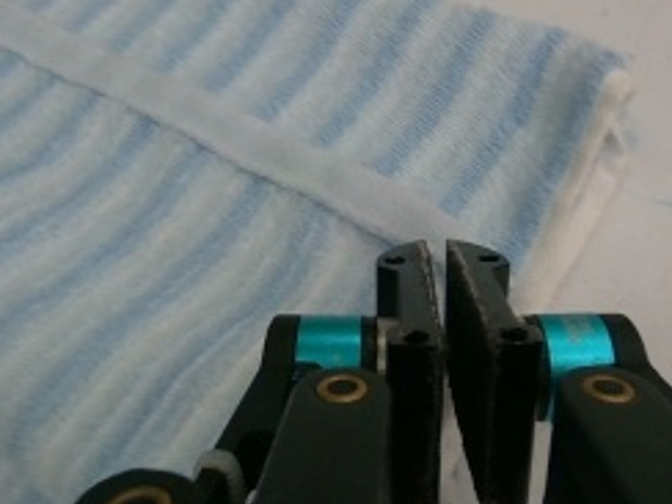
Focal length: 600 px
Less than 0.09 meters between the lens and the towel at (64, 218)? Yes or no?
No
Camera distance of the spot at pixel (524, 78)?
Around 0.162 meters
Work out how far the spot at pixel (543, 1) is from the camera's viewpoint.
Around 0.176 meters
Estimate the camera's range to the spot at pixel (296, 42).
Around 0.182 meters
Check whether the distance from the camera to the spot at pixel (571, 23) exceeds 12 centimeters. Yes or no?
Yes
